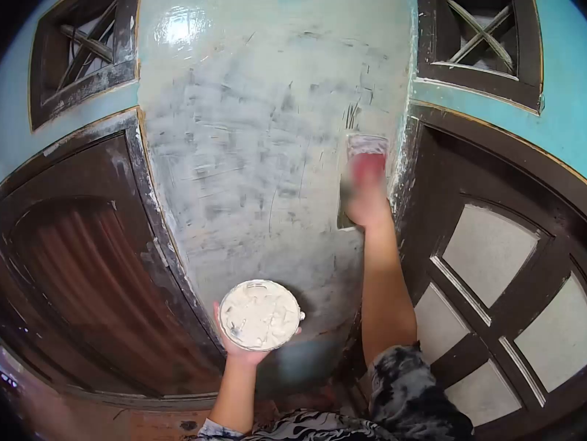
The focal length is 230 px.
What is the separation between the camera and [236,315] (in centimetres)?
40.0

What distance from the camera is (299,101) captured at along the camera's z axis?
39.2 cm

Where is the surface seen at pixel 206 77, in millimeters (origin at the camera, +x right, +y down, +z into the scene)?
(-155, -248, 316)

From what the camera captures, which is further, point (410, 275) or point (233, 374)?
point (410, 275)

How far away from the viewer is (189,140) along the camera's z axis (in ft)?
1.213

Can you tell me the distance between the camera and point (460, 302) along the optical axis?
1.538 ft

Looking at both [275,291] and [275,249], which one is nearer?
[275,291]

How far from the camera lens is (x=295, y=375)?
124.3 cm

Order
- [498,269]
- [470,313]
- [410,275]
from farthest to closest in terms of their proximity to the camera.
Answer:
[410,275] > [470,313] > [498,269]

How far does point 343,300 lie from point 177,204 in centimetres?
68.3

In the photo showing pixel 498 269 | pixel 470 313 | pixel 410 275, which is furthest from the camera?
pixel 410 275

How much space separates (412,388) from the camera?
21.6cm

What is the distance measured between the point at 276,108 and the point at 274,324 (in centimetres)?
40.4

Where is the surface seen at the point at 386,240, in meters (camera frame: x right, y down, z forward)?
(0.173, 0.038, 0.397)

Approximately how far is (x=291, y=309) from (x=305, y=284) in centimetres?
27.9

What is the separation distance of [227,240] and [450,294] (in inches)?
25.07

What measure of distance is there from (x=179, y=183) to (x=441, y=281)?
0.733 m

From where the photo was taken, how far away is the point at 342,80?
15.19 inches

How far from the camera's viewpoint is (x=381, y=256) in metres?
0.391

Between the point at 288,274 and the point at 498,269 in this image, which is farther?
the point at 288,274

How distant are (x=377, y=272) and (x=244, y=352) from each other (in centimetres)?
28.8

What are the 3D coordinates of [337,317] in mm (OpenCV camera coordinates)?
(180, 405, 874)

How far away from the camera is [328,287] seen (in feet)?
2.419
